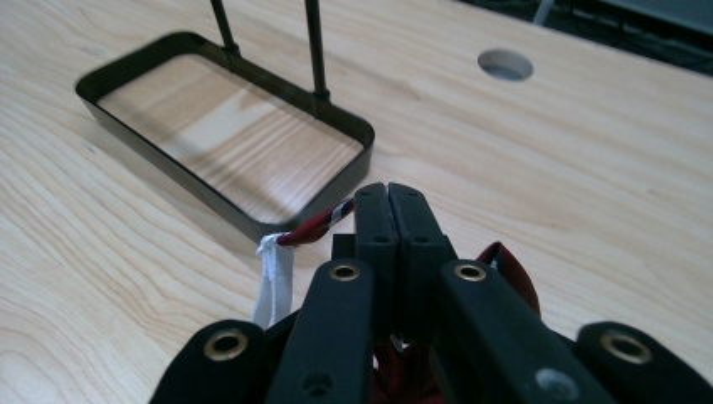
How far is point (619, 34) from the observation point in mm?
1577

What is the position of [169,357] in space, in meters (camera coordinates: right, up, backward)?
(-0.090, -0.075, -0.175)

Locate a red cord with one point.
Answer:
(315, 228)

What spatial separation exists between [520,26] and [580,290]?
283 millimetres

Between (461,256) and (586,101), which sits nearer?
(461,256)

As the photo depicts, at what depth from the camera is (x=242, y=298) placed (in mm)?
193

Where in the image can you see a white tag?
[273, 280]

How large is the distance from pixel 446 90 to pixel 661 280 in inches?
7.66

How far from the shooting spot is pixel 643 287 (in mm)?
203

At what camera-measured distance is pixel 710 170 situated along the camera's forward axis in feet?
0.847

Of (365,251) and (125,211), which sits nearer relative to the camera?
(365,251)

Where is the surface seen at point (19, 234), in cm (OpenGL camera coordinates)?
(-19.6, -1.9, -21.1)

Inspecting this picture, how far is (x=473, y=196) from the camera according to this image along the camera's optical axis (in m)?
0.237

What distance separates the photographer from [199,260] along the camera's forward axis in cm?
20.5

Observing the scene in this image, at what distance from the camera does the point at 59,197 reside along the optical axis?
0.228 meters

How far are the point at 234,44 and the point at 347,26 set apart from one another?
0.416 ft

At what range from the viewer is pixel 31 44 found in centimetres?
32.5

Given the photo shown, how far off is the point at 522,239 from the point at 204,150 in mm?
211

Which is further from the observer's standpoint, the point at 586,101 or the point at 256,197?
the point at 586,101
